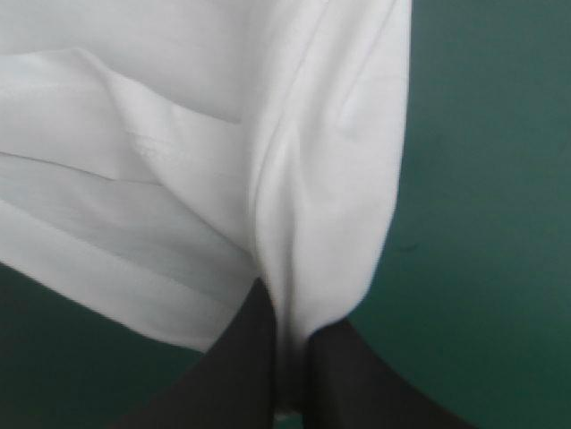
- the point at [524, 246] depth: 0.182 m.
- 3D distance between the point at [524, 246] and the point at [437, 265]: 0.035 m.
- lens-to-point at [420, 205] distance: 0.179 m.
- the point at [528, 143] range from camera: 0.169 m.
